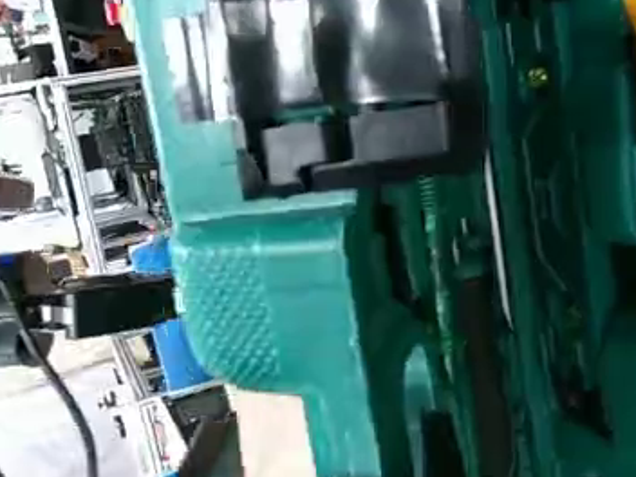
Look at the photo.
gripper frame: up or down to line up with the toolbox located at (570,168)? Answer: up
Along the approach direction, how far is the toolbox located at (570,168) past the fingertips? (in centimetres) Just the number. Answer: 17.0
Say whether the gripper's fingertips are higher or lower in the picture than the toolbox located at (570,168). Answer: lower
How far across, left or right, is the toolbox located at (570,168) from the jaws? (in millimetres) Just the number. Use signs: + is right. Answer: 99
